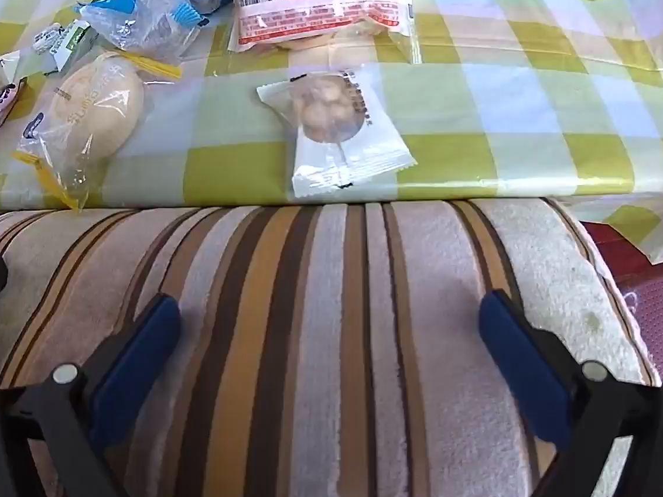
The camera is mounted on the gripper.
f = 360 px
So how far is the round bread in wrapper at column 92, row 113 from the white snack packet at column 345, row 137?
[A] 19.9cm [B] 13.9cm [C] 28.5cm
B
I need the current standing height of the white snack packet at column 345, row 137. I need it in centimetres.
2.1cm.
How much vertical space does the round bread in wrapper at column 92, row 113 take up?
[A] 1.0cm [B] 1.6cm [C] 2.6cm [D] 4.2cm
D
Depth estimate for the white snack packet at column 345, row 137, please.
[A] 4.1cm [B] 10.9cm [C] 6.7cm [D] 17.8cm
D
